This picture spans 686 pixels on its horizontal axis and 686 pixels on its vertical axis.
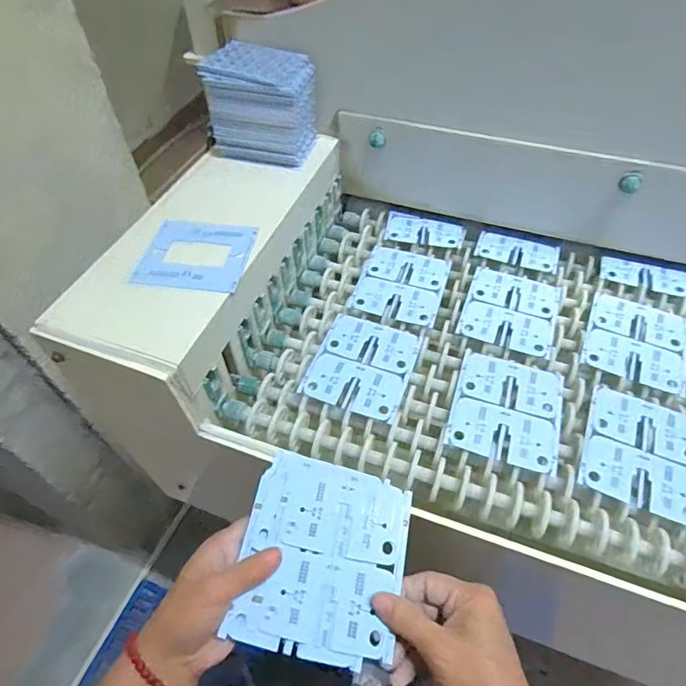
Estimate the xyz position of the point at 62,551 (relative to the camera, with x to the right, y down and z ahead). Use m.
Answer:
(-0.803, 0.598, 1.338)

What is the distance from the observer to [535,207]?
632mm

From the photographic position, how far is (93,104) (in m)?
0.699

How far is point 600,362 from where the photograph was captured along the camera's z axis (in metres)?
0.511

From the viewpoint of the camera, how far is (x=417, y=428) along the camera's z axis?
465 mm

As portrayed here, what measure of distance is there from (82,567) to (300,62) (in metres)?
1.451

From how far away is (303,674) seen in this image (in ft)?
2.132

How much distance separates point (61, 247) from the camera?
706 mm

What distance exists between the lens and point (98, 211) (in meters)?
0.739

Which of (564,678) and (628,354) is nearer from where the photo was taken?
(628,354)

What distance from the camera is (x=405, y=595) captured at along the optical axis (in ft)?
1.134

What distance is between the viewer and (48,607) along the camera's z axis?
1.308 meters

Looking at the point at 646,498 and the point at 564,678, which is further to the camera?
the point at 564,678

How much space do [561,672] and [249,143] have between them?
133.1 cm

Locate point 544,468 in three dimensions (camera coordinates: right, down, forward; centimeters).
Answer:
(18.7, 11.7, 43.5)

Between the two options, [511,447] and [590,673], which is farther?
[590,673]

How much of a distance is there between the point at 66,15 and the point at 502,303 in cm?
69.6

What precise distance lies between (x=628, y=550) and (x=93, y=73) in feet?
2.923

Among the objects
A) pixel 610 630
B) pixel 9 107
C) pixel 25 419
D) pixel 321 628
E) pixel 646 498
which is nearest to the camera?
pixel 321 628

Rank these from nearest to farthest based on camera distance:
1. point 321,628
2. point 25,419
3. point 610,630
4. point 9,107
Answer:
1. point 321,628
2. point 9,107
3. point 25,419
4. point 610,630

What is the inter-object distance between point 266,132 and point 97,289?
26.6 centimetres

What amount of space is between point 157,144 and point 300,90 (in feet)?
1.287

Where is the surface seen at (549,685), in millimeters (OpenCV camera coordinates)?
(497, 823, 1122)
